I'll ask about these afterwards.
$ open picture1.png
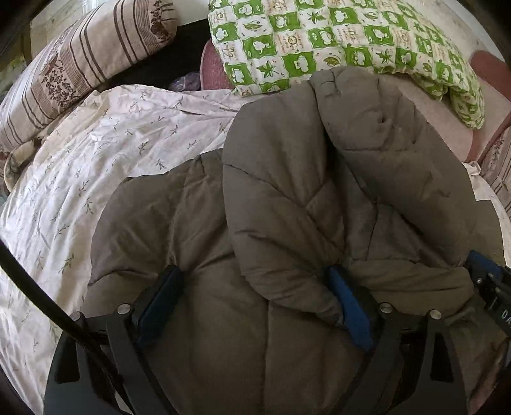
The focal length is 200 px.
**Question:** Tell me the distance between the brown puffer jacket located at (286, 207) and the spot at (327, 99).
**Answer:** 7.3 cm

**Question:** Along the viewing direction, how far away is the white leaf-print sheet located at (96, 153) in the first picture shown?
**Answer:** 21.7 cm

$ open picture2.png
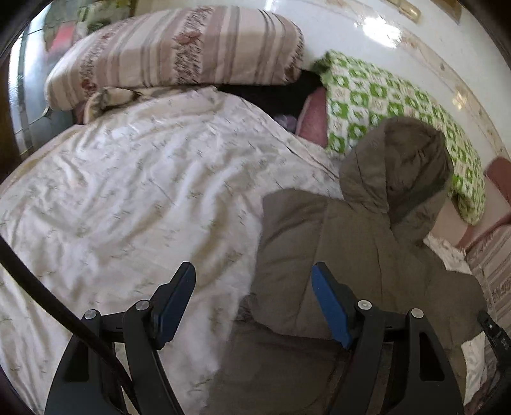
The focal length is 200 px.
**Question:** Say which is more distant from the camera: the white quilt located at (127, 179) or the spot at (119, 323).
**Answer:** the white quilt located at (127, 179)

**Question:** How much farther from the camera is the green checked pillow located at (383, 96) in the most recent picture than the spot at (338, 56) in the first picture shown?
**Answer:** 11.9 cm

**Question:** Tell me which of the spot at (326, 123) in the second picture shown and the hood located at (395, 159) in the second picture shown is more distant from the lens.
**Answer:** the spot at (326, 123) in the second picture shown

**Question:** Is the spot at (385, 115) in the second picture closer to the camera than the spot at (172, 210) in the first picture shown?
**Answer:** no

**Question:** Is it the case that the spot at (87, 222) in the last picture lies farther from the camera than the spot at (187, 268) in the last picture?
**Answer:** yes

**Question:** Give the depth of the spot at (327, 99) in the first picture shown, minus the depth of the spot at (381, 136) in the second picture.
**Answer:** -15.1 cm

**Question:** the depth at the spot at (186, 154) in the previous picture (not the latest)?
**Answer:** 24.0 cm

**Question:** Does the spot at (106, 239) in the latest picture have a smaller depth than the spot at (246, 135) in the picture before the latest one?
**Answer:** no

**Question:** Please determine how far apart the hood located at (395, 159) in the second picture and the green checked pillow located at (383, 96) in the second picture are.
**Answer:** 16.7 cm

